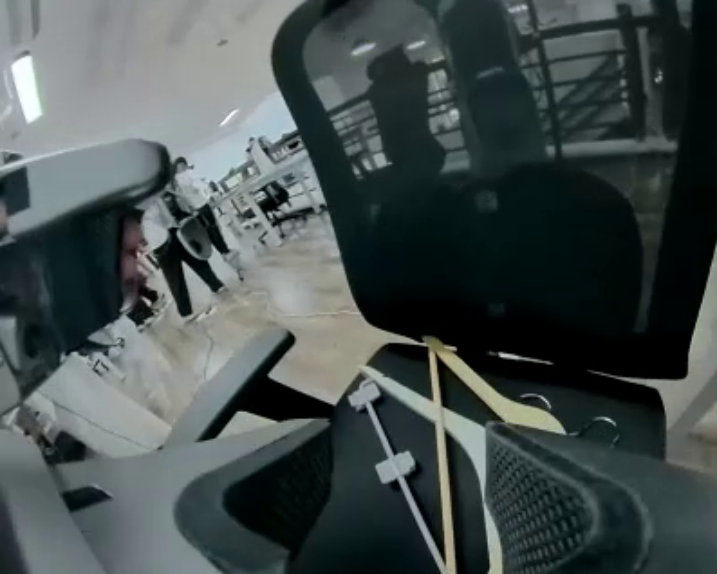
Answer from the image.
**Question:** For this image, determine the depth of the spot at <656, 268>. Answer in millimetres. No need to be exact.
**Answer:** 171

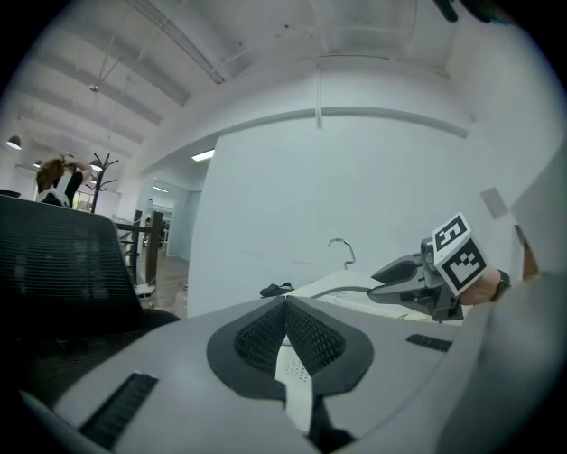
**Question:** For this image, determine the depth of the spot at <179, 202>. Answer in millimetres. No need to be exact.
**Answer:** 4218

